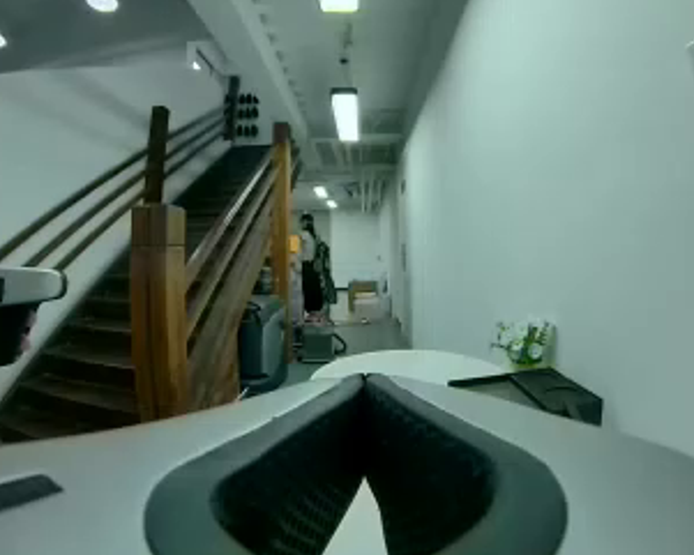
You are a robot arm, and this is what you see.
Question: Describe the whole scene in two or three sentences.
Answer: The view looks over a pale tabletop, with dark gripper fingers in the foreground, down a long indoor space with white walls. A wooden staircase with railings rises on the left, and a small bunch of white flowers sits near the wall on the right. Farther back, a person stands under the rectangular ceiling lights.

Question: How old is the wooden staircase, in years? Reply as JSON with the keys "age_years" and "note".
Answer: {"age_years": null, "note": "The staircase's age can't be told from the photo."}

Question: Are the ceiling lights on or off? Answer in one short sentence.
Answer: The ceiling lights are on.

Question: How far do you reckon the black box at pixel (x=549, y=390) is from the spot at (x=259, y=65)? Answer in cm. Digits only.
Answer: 237

